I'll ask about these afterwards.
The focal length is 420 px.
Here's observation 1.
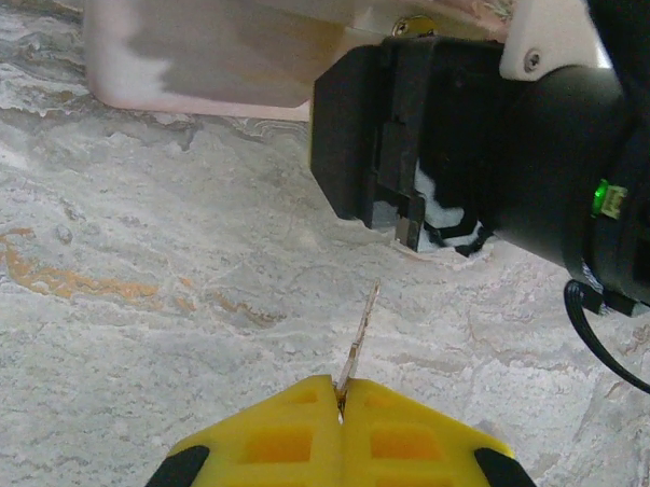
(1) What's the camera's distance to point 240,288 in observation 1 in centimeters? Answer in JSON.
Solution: {"result_cm": 18}
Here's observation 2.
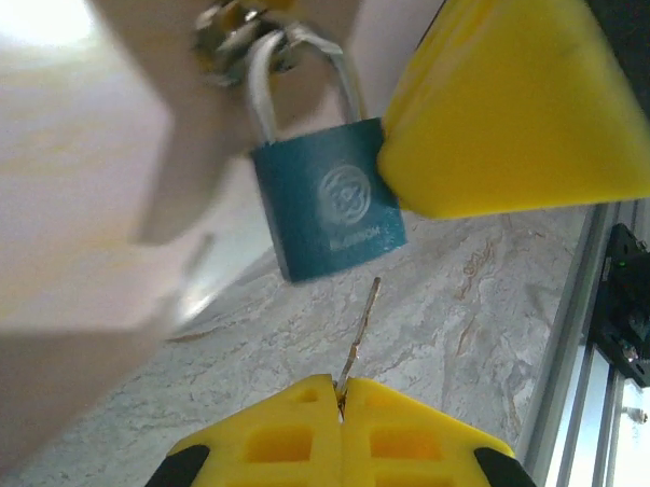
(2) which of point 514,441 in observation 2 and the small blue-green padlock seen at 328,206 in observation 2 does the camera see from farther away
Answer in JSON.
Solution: {"result": "point 514,441 in observation 2"}
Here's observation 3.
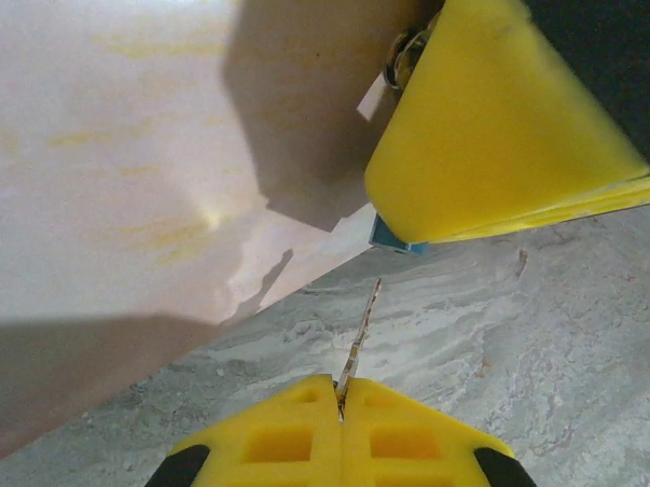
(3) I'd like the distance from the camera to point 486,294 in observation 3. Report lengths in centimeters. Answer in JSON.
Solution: {"result_cm": 21}
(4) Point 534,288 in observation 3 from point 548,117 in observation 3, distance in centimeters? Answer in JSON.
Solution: {"result_cm": 20}
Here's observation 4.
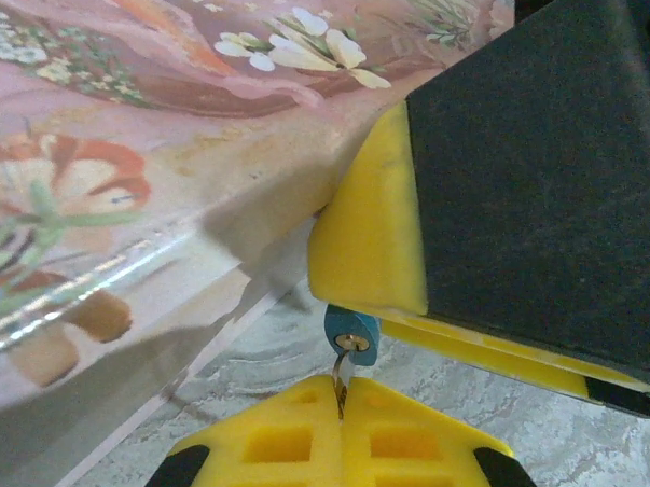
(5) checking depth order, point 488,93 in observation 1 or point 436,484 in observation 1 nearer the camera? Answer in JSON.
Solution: {"result": "point 436,484 in observation 1"}
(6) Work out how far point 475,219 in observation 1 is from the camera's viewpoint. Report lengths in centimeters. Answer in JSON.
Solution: {"result_cm": 13}
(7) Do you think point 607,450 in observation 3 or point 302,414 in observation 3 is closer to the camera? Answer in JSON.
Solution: {"result": "point 302,414 in observation 3"}
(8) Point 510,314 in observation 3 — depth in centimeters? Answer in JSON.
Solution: {"result_cm": 21}
